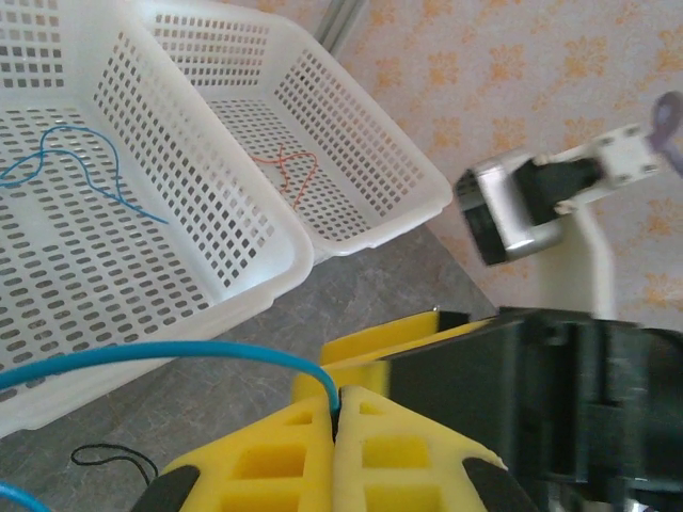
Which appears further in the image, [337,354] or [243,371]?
[243,371]

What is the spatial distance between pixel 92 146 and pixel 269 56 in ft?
0.944

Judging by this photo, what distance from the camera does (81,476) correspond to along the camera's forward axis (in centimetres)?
25.8

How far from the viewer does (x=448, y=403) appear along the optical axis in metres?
0.105

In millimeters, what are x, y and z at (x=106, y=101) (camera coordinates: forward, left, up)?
(408, 226, 152)

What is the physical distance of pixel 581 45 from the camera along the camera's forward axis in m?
0.507

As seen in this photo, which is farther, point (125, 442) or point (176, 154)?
point (176, 154)

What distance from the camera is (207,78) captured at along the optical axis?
1.746ft

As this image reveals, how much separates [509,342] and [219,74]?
1.779ft

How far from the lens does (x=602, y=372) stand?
0.115 metres

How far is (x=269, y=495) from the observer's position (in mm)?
59

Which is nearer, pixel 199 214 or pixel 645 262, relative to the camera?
pixel 199 214

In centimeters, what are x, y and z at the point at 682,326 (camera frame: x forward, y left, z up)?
(51.9, -43.2, -8.7)

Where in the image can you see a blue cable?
[159, 350]

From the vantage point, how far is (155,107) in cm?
37.5

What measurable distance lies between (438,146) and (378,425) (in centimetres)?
64.1

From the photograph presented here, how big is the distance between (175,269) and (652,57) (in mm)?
559

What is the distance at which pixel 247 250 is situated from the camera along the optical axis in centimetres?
34.6
